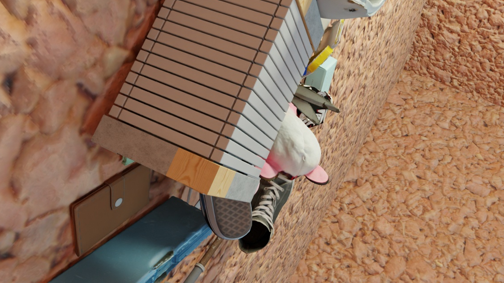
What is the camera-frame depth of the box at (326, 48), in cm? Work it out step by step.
Opposite edges: (337, 19), (305, 77)
Physical size parallel to the image plane ≈ 14.0 cm
Size in pixels = √((337 - 305)² + (77 - 19)²) = 66 px
Focal length ≈ 410 px
Distance = focal length × physical size / size in pixels = 410 × 14.0 / 66 = 87.0 cm
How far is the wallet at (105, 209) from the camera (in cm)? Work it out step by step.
Opposite edges: (73, 230), (151, 172)
Physical size parallel to the image plane ≈ 12.4 cm
Size in pixels = √((151 - 73)² + (230 - 172)²) = 97 px
Distance = focal length × physical size / size in pixels = 410 × 12.4 / 97 = 52.4 cm
